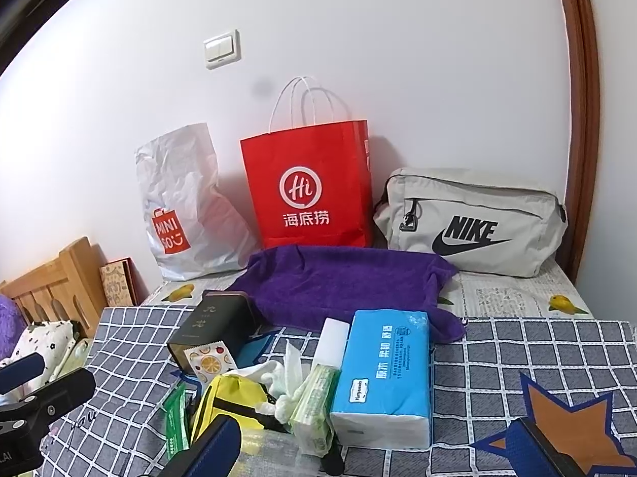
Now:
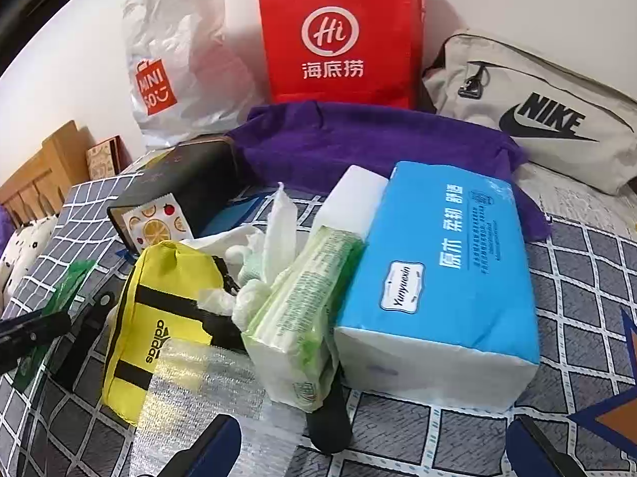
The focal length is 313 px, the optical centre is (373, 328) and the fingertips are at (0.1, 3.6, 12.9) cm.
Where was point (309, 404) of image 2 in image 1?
[321, 451]
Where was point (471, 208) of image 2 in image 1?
[395, 340]
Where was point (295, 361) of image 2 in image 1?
[314, 428]
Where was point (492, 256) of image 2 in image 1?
[404, 368]
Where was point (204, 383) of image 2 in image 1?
[262, 448]
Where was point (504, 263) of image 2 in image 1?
[410, 370]
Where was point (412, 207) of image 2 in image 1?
[363, 345]
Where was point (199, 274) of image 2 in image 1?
[254, 394]
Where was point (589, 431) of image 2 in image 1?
[485, 451]
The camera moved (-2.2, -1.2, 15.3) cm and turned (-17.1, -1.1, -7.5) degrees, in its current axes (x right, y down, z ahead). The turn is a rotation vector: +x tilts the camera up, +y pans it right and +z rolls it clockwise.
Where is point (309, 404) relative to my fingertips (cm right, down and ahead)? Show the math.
In image 1: (321, 451)
Lens distortion: too large to triangulate
Depth by eye ≈ 13.7 cm
Right of the camera ≈ -2.9 cm
Down from the camera ≈ 3.5 cm
From the fingertips = (right, down, depth) − fingertips = (-2.9, 3.5, 13.7) − (0.1, 3.6, 12.9) = (-3.0, -0.1, 0.8) cm
Would closing now pinch that exact spot? maybe
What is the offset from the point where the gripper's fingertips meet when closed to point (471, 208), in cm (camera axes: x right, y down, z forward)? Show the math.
In image 1: (395, 340)
Lens distortion: too large to triangulate
Depth by eye ≈ 16.5 cm
Right of the camera ≈ 5.6 cm
Down from the camera ≈ -7.0 cm
From the fingertips = (right, down, depth) − fingertips = (5.6, -7.0, 16.5) − (0.1, 3.6, 12.9) = (5.5, -10.6, 3.6) cm
Would closing now pinch that exact spot? no
